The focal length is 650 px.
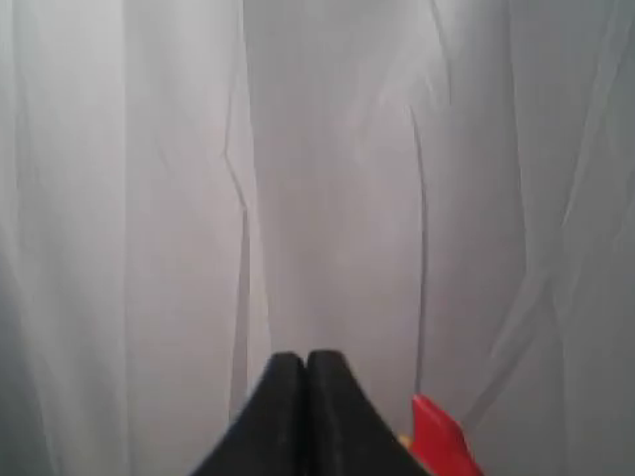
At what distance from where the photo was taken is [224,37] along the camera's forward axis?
61.4 cm

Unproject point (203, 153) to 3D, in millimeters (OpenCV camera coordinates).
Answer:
(-110, -81, 618)

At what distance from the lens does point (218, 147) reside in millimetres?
616

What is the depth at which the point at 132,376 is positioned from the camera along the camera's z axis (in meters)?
0.631

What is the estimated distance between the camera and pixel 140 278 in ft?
2.057

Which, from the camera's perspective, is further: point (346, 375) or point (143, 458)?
point (143, 458)

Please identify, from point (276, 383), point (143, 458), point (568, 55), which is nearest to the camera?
point (276, 383)

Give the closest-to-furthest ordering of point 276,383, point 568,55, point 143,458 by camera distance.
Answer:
point 276,383
point 568,55
point 143,458

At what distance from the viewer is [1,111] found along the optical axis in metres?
0.642

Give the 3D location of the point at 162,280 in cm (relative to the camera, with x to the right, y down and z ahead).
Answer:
(-15.0, 4.1, 62.4)

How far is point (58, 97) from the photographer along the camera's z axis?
0.634 metres

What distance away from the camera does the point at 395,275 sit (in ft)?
1.954

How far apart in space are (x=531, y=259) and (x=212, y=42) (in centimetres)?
35.9

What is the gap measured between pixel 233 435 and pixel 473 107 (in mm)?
544

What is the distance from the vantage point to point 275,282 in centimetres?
61.0

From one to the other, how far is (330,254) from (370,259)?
3.7cm

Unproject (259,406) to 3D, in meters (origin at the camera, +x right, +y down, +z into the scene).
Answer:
(-0.008, 0.024, 0.094)

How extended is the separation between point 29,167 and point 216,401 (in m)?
0.295

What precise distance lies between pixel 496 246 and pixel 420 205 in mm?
77

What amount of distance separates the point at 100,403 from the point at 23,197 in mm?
217

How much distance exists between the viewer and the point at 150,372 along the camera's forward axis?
2.063 ft
